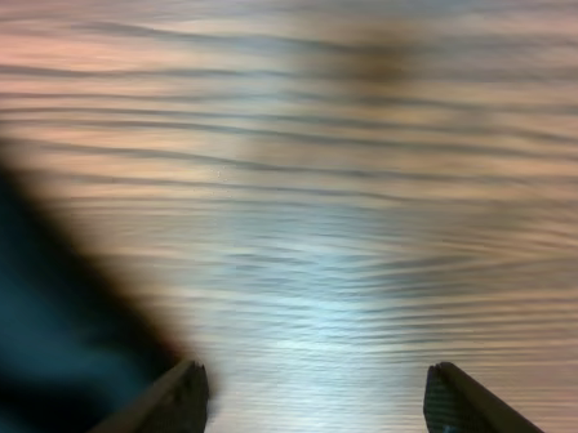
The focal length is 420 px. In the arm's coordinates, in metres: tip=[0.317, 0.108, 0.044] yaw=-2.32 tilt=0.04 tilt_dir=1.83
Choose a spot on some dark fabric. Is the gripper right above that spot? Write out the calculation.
Dark fabric: pixel (39, 355)
Where the gripper would land: (318, 265)
Offset right in the image: about -0.102 m
Offset up in the image: about -0.036 m
Image right, in the arm's axes = (cos(yaw), sin(yaw)) = (cos(-2.32), sin(-2.32)) = (-0.681, -0.732)
Image up, in the arm's axes = (-sin(yaw), cos(yaw)) = (0.732, -0.681)
Move = offset right * image right + offset up * image up = -0.102 * (-0.681, -0.732) + (-0.036) * (0.732, -0.681) = (0.043, 0.099) m
Goal = tip + move = (0.317, 0.108) + (0.043, 0.099) = (0.360, 0.207) m
Length of the move = sqrt(0.043^2 + 0.099^2) = 0.108 m
Lined up (within 0.02 m)? 0.108 >= 0.02, so no
